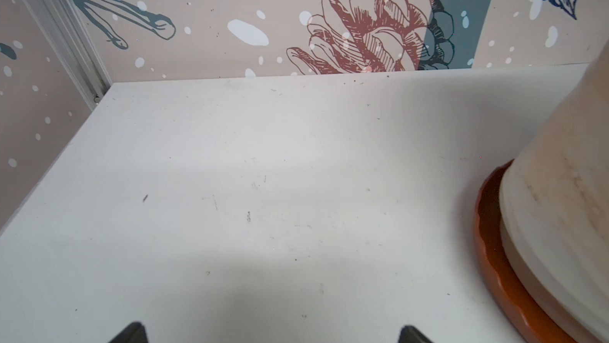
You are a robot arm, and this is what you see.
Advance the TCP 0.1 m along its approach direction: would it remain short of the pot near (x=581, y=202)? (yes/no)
no
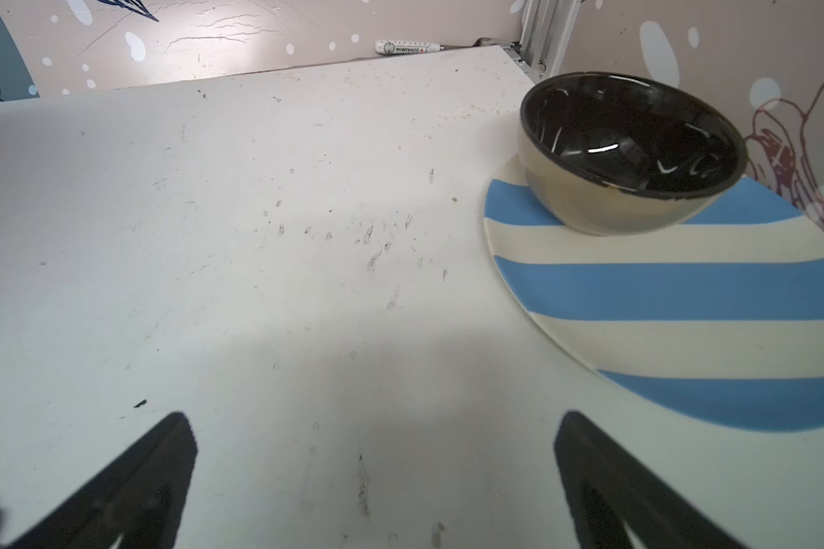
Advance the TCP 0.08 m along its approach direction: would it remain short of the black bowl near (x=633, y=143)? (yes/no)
yes
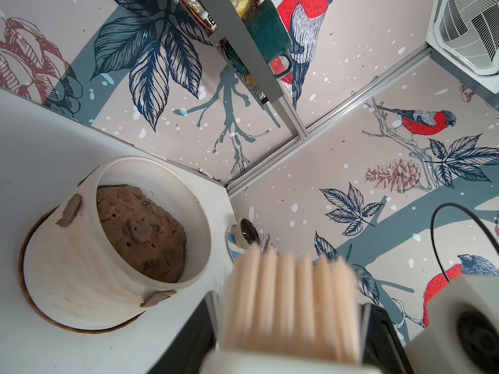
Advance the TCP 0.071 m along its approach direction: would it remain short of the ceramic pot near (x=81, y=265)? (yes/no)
yes
